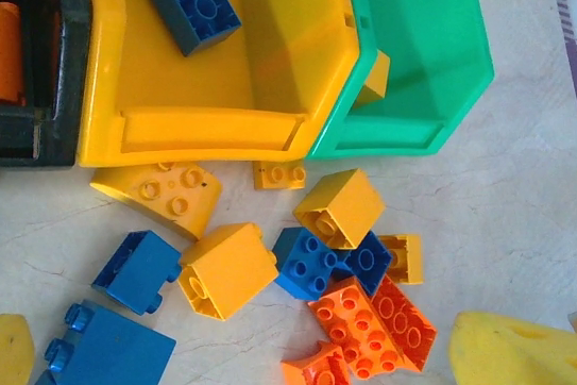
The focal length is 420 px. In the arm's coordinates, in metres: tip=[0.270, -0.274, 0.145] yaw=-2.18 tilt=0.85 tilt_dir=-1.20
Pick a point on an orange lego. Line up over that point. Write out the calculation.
Orange lego: at (317, 381)
Spot straight below the gripper: (115, 306)
Offset right in the image ≈ 0.119 m
Offset up in the image ≈ -0.047 m
Image right, in the arm's axes = (cos(yaw), sin(yaw)) = (cos(-2.18), sin(-2.18)) = (-0.572, -0.820)
Image up, in the arm's axes = (-sin(yaw), cos(yaw)) = (0.820, -0.572)
Move = offset right · image right + offset up · image up = 0.119 · (-0.572, -0.820) + (-0.047) · (0.820, -0.572) = (-0.107, -0.071) m
New position = tip + move = (0.270, -0.274) + (-0.107, -0.071) = (0.163, -0.345) m
Length of the move = √((-0.107)² + (-0.071)²) = 0.128 m
Lined up before moving (within 0.02 m)? 0.128 ≥ 0.02, so no
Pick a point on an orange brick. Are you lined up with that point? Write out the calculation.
Orange brick: at (344, 314)
Spot straight below the gripper: (115, 306)
Offset right in the image ≈ 0.140 m
Offset up in the image ≈ -0.012 m
Image right, in the arm's axes = (cos(yaw), sin(yaw)) = (cos(-2.18), sin(-2.18)) = (-0.572, -0.820)
Image up, in the arm's axes = (-sin(yaw), cos(yaw)) = (0.820, -0.572)
Move = offset right · image right + offset up · image up = 0.140 · (-0.572, -0.820) + (-0.012) · (0.820, -0.572) = (-0.090, -0.108) m
New position = tip + move = (0.270, -0.274) + (-0.090, -0.108) = (0.180, -0.382) m
Length of the move = √((-0.090)² + (-0.108)²) = 0.141 m
Lined up (within 0.02 m)? 0.141 ≥ 0.02, so no
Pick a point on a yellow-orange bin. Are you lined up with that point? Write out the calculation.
Yellow-orange bin: at (255, 96)
Spot straight below the gripper: (115, 306)
Offset right in the image ≈ 0.083 m
Offset up in the image ≈ 0.117 m
Image right, in the arm's axes = (cos(yaw), sin(yaw)) = (cos(-2.18), sin(-2.18)) = (-0.572, -0.820)
Image up, in the arm's axes = (-sin(yaw), cos(yaw)) = (0.820, -0.572)
Move = offset right · image right + offset up · image up = 0.083 · (-0.572, -0.820) + 0.117 · (0.820, -0.572) = (0.048, -0.135) m
New position = tip + move = (0.270, -0.274) + (0.048, -0.135) = (0.318, -0.409) m
Length of the move = √(0.048² + (-0.135)²) = 0.143 m
Lined up (within 0.02 m)? 0.143 ≥ 0.02, so no
